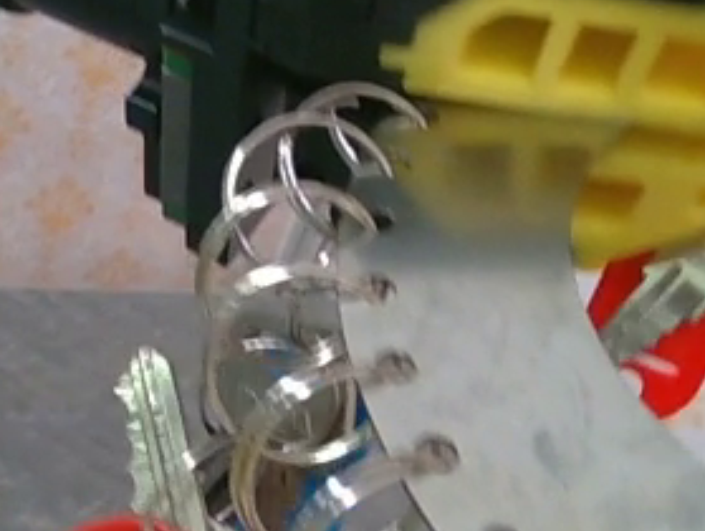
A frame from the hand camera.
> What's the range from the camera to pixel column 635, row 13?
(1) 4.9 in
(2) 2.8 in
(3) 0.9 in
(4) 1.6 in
(1)
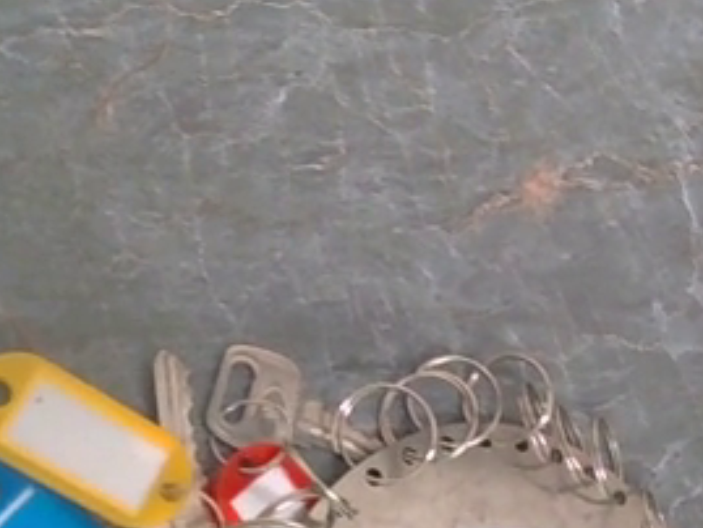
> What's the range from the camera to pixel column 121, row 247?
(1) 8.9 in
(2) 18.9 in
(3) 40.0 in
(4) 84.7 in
(1)
